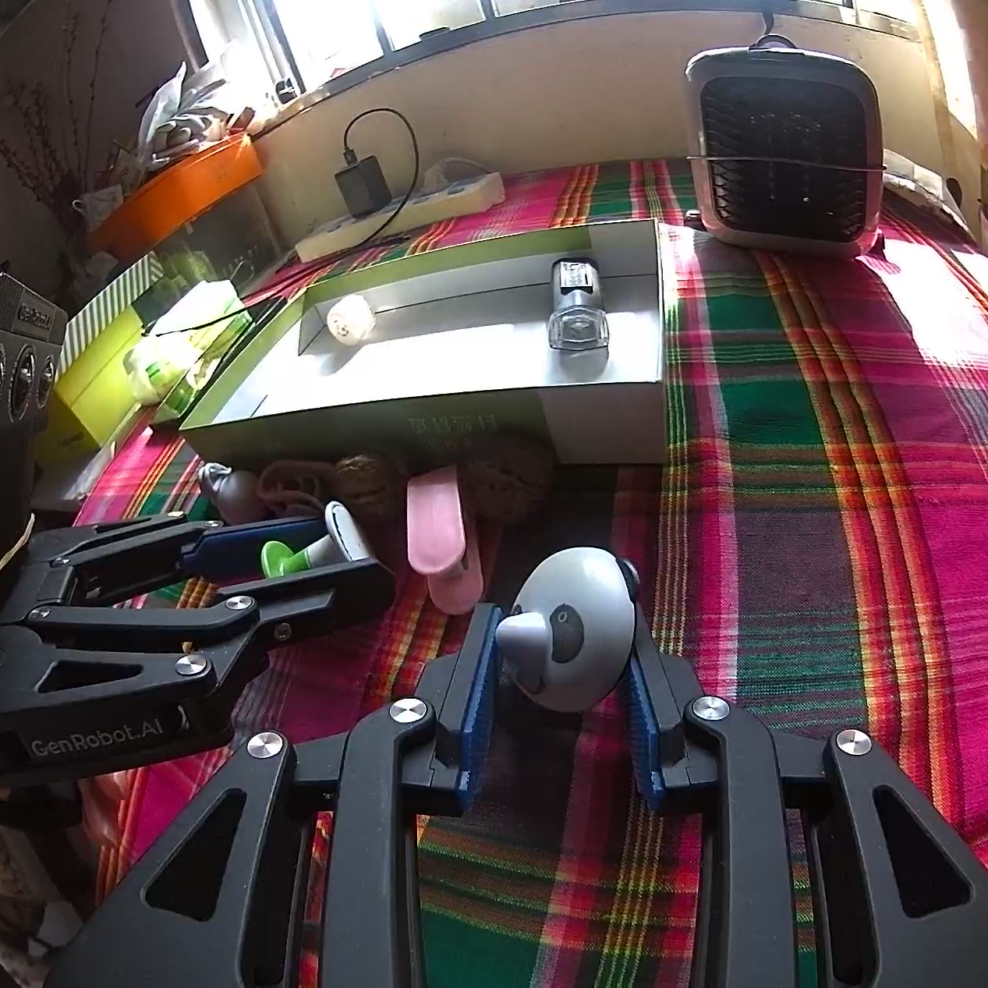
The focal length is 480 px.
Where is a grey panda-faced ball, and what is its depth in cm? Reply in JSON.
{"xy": [566, 637], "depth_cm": 10.1}
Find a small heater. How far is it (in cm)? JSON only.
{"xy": [787, 158], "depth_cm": 19.2}
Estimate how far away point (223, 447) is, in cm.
20.1
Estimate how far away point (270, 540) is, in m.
0.148
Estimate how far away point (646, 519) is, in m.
0.151
